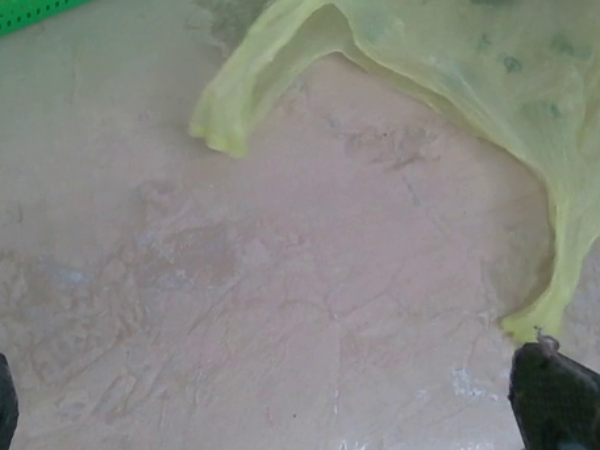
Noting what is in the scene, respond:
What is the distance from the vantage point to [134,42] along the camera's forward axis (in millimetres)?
376

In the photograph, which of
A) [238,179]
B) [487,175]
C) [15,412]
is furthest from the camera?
[487,175]

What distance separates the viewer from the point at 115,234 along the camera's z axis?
0.32 metres

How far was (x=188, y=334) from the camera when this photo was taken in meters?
0.32

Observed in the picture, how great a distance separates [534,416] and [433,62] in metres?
0.41

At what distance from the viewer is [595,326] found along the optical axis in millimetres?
405

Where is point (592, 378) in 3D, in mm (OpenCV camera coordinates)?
(43, 23, 81)

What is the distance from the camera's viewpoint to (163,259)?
1.076ft

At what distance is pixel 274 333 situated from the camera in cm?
33.3

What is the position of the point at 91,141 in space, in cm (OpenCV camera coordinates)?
(-14.4, -5.7, 34.0)

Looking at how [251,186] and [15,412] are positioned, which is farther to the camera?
[251,186]

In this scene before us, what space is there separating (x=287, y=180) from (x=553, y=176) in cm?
23.2

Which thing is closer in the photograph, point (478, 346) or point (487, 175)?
point (478, 346)

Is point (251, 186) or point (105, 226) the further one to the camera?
point (251, 186)

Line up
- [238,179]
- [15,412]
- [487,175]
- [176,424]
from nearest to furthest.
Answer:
[15,412], [176,424], [238,179], [487,175]

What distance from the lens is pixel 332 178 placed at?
1.260 feet

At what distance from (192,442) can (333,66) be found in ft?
0.98

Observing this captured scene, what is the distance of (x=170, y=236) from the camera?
33.4cm

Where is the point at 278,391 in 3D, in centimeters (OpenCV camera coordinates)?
(-1.4, 10.2, 32.2)

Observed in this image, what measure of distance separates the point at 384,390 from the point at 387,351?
24 millimetres

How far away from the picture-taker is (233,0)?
416 mm

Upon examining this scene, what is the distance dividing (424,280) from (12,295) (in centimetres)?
27.3

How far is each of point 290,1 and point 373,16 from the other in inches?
4.11
